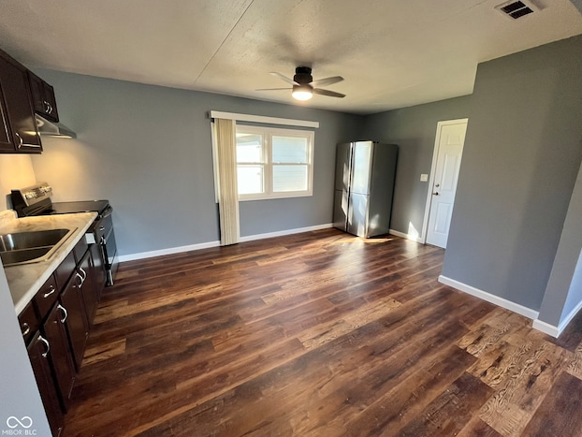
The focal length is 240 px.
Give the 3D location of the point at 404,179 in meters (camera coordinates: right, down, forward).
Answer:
(2.19, -0.75, 4.66)

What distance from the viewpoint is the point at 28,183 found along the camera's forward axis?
2767mm

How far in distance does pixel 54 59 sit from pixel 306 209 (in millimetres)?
3966

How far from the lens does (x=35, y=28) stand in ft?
6.23

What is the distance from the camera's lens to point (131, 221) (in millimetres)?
3476

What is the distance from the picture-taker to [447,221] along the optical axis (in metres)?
4.08

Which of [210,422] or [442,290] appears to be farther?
[442,290]

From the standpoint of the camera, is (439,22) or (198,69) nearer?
(439,22)

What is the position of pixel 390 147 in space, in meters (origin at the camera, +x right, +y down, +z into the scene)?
(1.88, -1.33, 4.57)

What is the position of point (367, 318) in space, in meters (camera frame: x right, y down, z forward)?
(0.73, 0.95, 2.32)

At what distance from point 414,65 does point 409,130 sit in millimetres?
2136

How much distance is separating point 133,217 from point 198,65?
2207 millimetres

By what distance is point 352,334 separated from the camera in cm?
211

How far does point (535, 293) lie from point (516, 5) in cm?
237

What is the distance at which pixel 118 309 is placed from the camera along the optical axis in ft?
7.98

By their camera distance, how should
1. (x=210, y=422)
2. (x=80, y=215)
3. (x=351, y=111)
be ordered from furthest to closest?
(x=351, y=111) > (x=80, y=215) > (x=210, y=422)

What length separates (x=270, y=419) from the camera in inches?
56.0

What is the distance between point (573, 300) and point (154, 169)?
4897mm

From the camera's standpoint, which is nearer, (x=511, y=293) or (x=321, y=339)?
(x=321, y=339)

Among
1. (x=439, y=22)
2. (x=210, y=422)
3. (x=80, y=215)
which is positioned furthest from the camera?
(x=80, y=215)

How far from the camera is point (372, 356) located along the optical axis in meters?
1.88

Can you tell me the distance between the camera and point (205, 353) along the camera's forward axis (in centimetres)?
191

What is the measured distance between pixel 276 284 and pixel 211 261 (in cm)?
118
